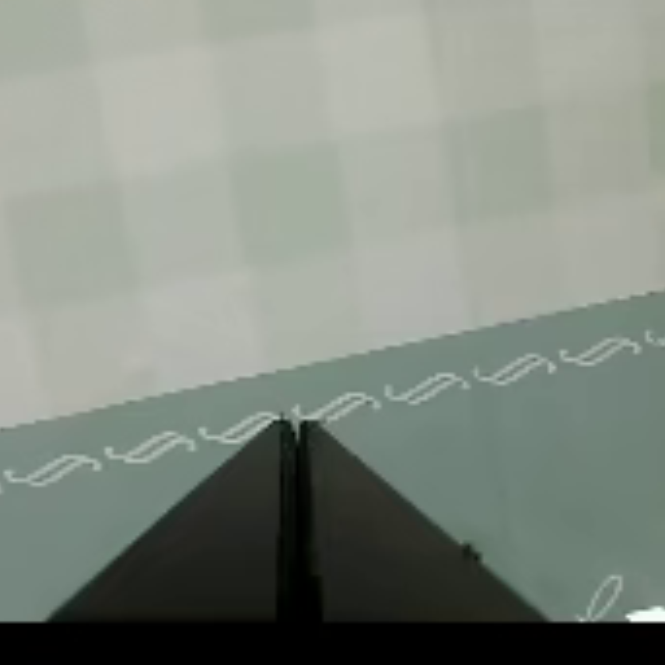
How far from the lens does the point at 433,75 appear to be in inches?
13.00

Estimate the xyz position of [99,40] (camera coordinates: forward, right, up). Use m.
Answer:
(0.308, -0.078, 0.097)

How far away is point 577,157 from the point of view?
0.346 m

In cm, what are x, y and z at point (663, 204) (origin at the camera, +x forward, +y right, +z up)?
(35.5, 12.5, 4.9)

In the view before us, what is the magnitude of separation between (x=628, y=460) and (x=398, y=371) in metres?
0.101

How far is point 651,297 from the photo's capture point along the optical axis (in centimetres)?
35.9

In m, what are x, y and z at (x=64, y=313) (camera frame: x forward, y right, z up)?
(0.320, -0.093, 0.007)

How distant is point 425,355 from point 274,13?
0.133m

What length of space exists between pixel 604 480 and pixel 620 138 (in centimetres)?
13.2

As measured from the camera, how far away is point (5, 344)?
1.044ft

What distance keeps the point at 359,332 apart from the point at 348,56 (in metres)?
0.098

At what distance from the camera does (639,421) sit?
36.7cm

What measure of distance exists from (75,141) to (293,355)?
4.18 inches

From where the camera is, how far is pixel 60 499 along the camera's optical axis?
0.330m

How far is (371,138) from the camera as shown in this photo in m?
0.330

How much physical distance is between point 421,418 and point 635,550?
0.107 m

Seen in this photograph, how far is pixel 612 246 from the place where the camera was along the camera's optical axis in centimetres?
35.4

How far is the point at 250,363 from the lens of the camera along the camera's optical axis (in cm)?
33.6
